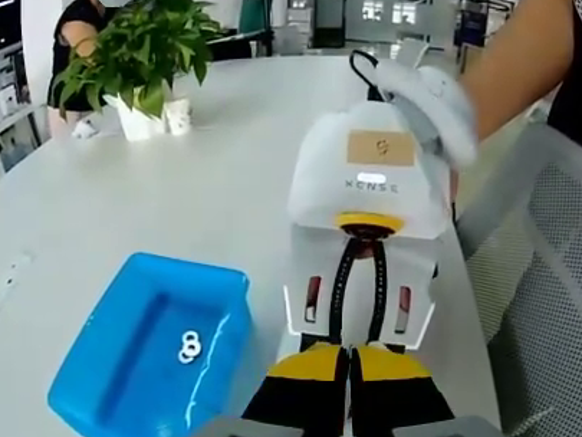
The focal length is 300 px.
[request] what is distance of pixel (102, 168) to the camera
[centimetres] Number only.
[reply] 53.4
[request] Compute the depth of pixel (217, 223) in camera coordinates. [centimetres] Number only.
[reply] 36.7
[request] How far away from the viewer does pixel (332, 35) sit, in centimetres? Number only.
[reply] 512.1
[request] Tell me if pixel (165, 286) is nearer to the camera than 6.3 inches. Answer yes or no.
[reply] No.
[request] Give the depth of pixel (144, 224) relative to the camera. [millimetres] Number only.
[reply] 375
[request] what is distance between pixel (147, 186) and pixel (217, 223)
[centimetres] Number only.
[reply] 18.2
